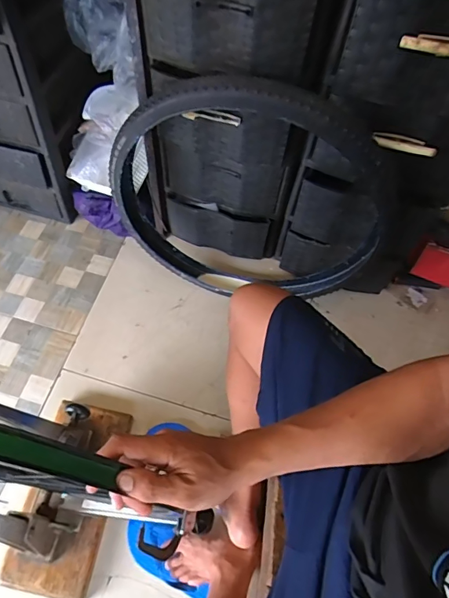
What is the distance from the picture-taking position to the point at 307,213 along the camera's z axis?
1035mm

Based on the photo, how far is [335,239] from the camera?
109.6 cm

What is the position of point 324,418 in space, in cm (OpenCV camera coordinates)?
(9.9, 11.8, 44.3)

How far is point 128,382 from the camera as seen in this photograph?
1140mm

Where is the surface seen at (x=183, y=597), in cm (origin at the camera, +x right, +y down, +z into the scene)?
(-8.5, 61.2, 92.5)

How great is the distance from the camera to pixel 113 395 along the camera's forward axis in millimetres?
1117

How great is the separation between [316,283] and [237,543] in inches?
25.53

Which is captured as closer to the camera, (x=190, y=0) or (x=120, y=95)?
(x=190, y=0)

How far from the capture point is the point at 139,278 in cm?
129.9

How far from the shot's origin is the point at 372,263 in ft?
3.450

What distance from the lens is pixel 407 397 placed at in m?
0.436

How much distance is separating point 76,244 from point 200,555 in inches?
36.80

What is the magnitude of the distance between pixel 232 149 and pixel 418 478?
28.82 inches

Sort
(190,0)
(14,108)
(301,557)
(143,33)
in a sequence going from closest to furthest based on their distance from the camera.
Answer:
(301,557) → (190,0) → (143,33) → (14,108)

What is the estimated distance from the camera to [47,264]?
4.276ft

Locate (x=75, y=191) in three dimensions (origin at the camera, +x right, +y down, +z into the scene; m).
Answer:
(-0.458, -0.332, 1.280)

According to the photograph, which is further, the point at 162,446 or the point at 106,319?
the point at 106,319

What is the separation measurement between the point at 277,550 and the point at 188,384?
0.565 meters

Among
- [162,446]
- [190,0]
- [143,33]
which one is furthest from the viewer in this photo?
[143,33]

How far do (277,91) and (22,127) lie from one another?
71.1 cm

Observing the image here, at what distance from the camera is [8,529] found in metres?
0.683

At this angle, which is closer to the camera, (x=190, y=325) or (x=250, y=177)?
(x=250, y=177)

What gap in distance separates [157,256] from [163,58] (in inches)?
20.40
